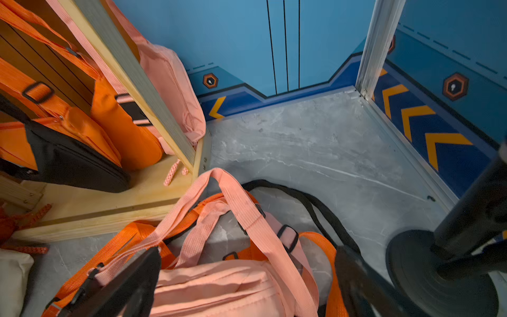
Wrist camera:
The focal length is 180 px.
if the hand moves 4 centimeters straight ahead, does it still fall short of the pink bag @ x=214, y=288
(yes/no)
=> Yes.
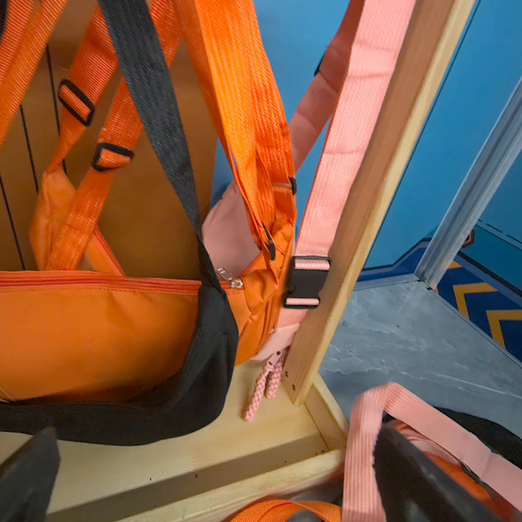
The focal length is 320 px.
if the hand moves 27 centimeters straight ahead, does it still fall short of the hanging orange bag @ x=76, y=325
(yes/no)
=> No.
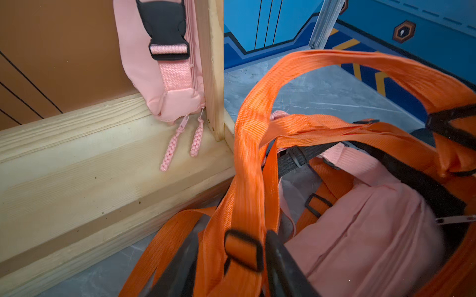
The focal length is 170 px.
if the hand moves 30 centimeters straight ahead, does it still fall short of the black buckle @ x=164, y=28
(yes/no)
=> No.
